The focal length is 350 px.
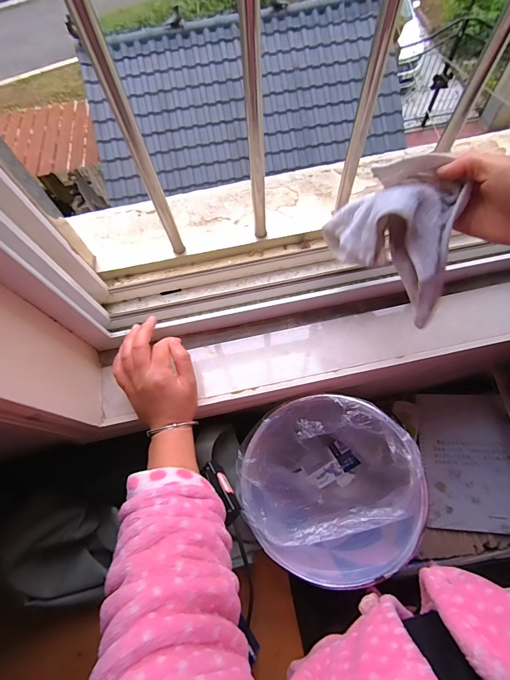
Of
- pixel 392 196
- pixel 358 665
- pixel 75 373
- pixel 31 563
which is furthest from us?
pixel 31 563

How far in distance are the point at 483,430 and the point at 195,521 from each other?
646 millimetres

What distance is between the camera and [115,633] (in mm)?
250

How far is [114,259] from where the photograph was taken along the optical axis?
1.859 feet

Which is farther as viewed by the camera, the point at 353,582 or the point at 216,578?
the point at 353,582

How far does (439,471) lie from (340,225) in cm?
56.4

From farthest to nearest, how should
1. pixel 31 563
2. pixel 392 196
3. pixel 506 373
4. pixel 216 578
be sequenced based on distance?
pixel 506 373 → pixel 31 563 → pixel 392 196 → pixel 216 578

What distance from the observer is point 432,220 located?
351mm

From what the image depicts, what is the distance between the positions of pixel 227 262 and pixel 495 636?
50.7 cm

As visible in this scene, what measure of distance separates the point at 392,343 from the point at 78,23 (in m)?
0.831

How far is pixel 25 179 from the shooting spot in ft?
1.299

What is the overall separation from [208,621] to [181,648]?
2.4 cm

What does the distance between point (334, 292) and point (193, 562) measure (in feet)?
1.166

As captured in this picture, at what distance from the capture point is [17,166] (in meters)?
0.386

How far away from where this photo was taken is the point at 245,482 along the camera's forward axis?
1.609ft

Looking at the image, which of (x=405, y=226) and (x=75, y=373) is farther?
(x=75, y=373)

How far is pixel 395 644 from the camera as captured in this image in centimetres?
25.2

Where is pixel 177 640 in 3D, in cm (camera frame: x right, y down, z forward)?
(-5.4, 20.8, 24.2)

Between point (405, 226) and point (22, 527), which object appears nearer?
point (405, 226)

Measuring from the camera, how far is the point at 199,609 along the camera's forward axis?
273 millimetres

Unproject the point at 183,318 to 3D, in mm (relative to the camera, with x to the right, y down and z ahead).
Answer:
(-101, -31, 490)

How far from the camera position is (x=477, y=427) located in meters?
0.710

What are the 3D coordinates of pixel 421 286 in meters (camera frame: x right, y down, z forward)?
(0.173, -0.056, 0.364)
